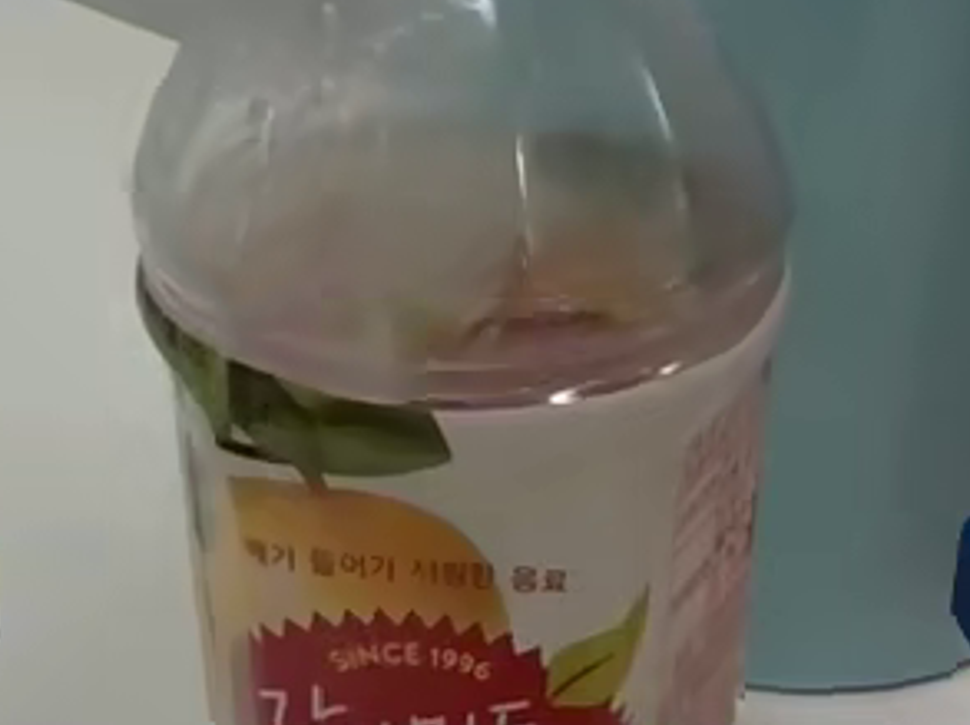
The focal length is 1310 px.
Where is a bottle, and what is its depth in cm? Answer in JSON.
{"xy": [461, 276], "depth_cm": 10.8}
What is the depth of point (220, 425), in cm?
11.8
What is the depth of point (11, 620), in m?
0.282
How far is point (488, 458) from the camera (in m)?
0.111
